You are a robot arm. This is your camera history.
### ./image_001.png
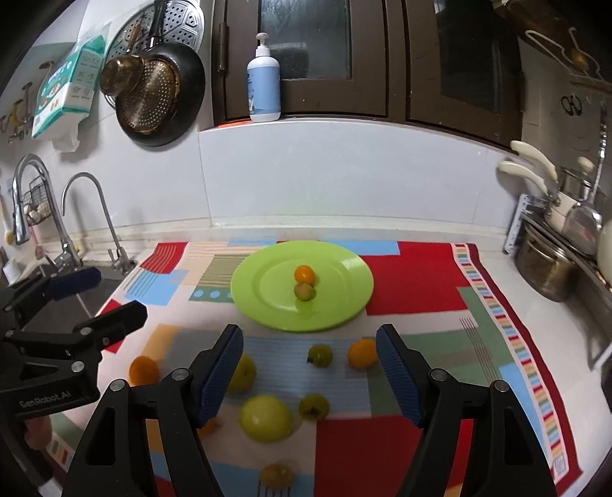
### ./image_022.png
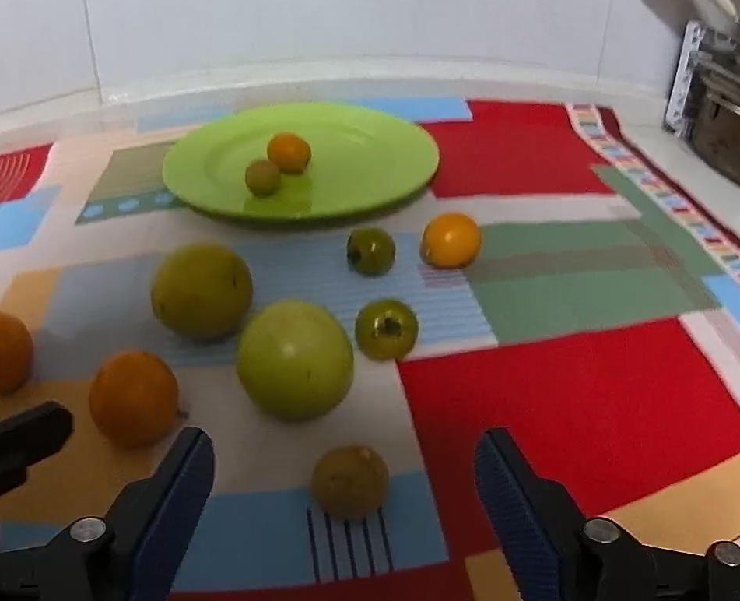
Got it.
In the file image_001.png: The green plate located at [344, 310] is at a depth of 307 millimeters.
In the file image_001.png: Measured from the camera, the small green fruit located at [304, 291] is 333 millimeters away.
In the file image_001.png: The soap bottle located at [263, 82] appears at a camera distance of 321 millimeters.
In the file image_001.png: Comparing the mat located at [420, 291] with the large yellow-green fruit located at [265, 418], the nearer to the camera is the large yellow-green fruit.
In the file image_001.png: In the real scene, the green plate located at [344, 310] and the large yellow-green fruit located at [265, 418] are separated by 179 millimeters, point to point.
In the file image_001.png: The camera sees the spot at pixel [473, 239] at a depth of 451 millimeters.
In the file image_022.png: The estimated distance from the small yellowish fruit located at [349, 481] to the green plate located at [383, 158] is 284 millimeters.
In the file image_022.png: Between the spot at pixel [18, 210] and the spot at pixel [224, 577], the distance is 366 millimeters.
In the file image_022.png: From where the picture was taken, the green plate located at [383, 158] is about 377 millimeters away.
